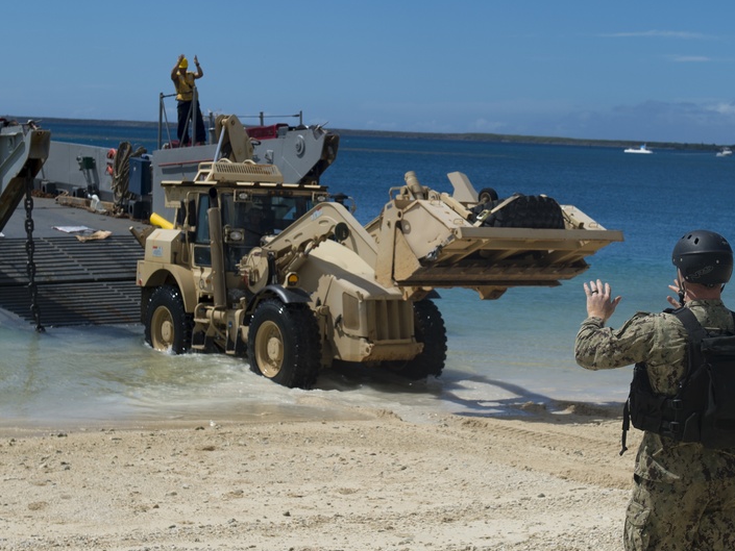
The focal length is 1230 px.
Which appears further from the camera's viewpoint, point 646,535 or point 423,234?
point 423,234

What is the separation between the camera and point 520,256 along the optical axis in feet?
34.4

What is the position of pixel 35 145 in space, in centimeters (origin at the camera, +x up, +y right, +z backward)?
(169, -429, -1583)

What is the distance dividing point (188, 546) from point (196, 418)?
4359 millimetres

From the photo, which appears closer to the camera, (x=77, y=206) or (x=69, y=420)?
(x=69, y=420)

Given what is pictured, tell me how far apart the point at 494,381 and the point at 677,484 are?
345 inches

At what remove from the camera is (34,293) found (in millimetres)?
15459

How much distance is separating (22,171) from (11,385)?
4819mm

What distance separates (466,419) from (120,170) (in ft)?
42.0

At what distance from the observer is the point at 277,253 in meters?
11.9

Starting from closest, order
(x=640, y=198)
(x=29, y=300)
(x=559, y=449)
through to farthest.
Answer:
(x=559, y=449) < (x=29, y=300) < (x=640, y=198)

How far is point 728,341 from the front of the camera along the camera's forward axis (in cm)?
422

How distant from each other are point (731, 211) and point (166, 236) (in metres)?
48.9

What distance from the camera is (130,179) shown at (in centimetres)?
2160

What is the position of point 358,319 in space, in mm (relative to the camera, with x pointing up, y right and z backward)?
(-393, -85, -11105)

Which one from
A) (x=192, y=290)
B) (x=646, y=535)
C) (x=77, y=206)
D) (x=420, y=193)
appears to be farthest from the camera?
(x=77, y=206)

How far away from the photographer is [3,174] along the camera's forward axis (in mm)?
16158

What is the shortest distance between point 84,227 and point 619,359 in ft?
53.4

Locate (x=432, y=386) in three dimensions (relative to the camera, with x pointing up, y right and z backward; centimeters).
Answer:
(-110, 64, -1224)

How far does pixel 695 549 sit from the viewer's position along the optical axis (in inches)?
170

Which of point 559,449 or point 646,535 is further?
point 559,449

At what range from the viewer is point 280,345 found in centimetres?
1145

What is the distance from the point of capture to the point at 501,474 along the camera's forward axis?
26.4 ft
